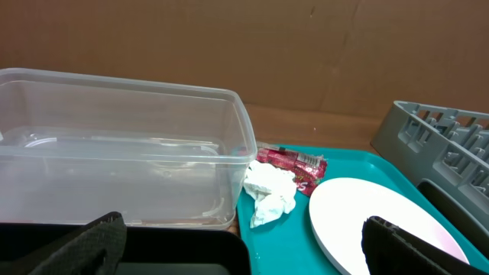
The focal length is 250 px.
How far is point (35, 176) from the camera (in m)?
0.219
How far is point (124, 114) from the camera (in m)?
0.380
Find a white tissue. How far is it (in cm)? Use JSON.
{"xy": [270, 186], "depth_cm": 31.8}
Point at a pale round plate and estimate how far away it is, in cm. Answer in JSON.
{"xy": [348, 199], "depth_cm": 36.3}
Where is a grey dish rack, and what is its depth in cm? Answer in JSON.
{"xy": [432, 137], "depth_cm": 41.4}
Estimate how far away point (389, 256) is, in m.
0.079
